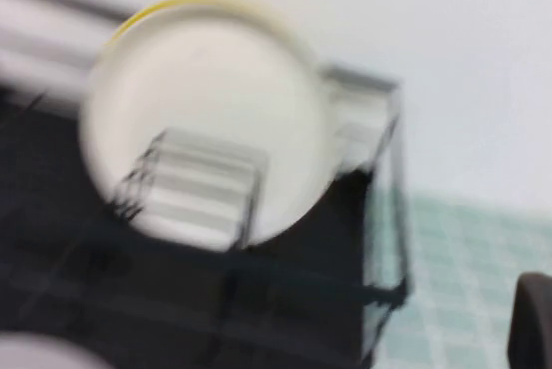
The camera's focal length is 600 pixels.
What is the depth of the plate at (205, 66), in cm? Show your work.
True size ~ 18.6 cm
Opposite edges: (92, 75), (337, 149)
Size in pixels = sqrt((337 - 92)**2 + (149 - 75)**2) = 256 px
Depth = focal length * true size / size in pixels = 600 * 18.6 / 256 = 43.6 cm
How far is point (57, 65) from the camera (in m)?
0.587
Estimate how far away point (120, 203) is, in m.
0.469
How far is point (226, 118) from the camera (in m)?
0.450
